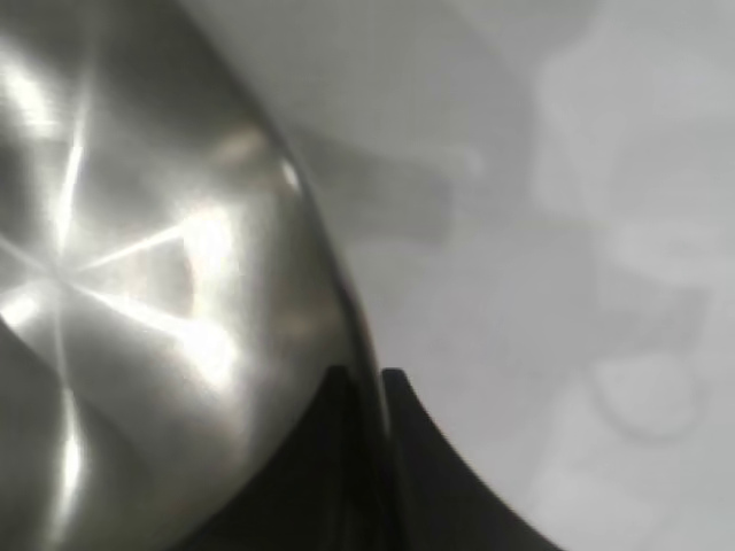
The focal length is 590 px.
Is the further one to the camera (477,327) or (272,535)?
(477,327)

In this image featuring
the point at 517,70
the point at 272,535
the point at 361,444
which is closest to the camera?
the point at 272,535

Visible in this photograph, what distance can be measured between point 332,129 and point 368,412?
0.10 m

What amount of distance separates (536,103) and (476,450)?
0.11 meters

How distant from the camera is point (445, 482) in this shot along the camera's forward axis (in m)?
0.08

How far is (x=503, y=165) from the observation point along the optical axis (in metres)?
0.17

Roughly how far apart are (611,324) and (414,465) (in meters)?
0.12

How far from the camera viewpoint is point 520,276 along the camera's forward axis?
180 millimetres

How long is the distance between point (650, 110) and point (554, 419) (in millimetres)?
99

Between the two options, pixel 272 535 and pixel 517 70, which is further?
pixel 517 70

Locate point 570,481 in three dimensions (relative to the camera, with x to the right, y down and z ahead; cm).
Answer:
(6.7, 7.3, 19.9)

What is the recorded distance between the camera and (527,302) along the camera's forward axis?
0.598 feet

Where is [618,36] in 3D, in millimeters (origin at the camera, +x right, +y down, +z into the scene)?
(66, -61, 159)

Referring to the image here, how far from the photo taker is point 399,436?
0.307ft

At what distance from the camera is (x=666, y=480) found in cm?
19.5

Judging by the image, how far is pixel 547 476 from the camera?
7.83 inches

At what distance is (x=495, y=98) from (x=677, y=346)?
9.4 cm

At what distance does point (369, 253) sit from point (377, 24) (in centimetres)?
6.6

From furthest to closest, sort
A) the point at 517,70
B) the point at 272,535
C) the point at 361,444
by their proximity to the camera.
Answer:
1. the point at 517,70
2. the point at 361,444
3. the point at 272,535

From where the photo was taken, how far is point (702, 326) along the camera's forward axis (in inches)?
7.07

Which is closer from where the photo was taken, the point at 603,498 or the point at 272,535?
the point at 272,535

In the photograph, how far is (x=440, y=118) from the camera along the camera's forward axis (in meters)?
0.17

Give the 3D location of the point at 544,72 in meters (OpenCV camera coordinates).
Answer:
(0.048, -0.052, 0.163)
